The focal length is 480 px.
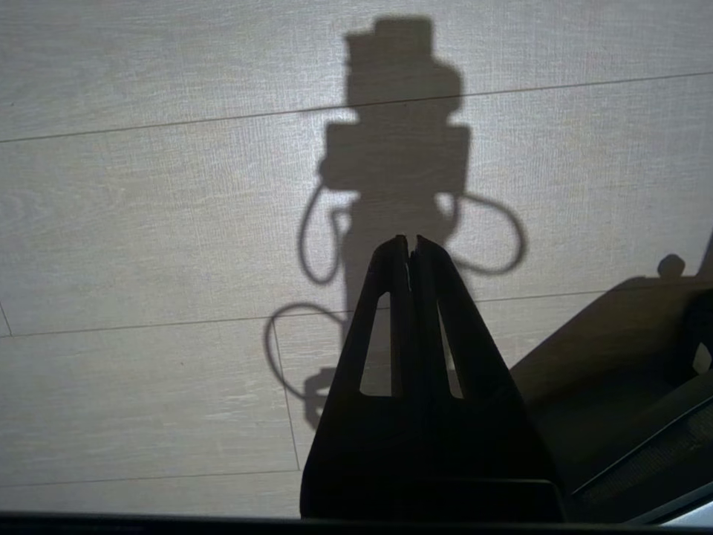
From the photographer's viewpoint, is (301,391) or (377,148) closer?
(377,148)

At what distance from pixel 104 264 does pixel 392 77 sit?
1.108ft

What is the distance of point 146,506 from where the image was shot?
1.948 ft

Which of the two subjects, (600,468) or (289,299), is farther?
(289,299)

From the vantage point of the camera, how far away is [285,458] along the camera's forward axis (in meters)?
0.561

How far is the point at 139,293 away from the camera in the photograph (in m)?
0.501

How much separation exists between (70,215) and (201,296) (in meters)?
0.148

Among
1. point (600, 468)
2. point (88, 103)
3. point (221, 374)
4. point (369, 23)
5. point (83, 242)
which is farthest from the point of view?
point (221, 374)

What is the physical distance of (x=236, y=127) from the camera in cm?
44.4

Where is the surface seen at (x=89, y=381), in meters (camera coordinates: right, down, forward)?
(-0.297, 0.127, 0.539)

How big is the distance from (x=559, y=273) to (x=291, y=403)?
31.6 centimetres

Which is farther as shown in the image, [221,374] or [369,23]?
[221,374]

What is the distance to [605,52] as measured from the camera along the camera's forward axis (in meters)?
0.411

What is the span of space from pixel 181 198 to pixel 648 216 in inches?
17.61

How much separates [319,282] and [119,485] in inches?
14.44

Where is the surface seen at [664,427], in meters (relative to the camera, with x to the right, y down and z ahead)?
(0.202, 0.105, 0.308)

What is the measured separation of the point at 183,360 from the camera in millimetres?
524

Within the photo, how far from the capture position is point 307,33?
1.369ft

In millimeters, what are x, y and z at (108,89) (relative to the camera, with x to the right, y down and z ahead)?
(-223, -160, 439)

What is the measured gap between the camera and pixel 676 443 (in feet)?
0.965

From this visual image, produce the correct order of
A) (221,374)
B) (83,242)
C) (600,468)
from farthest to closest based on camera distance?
1. (221,374)
2. (83,242)
3. (600,468)

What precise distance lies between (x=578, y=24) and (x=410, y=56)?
14.3 centimetres

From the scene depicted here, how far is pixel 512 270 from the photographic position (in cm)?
47.6
